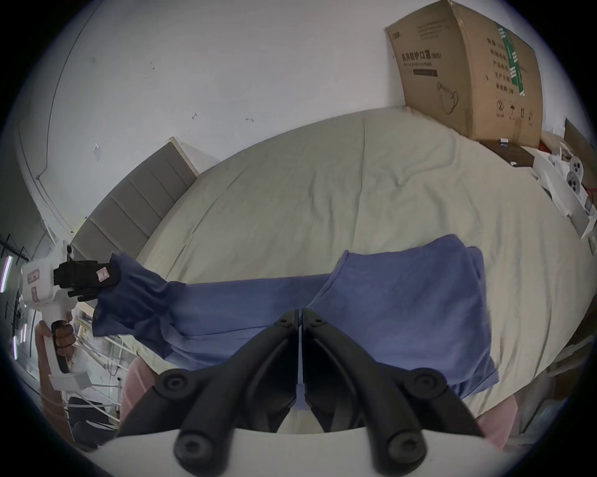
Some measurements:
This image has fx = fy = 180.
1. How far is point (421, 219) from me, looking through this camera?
It's 23.5 centimeters away.
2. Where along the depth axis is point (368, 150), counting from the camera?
Approximately 42.8 centimeters.
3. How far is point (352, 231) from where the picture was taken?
That's 27.1 centimeters.
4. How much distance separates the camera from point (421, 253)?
19.2 centimeters.
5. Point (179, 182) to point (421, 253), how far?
My estimate is 131.0 centimeters.
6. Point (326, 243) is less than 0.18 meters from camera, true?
no
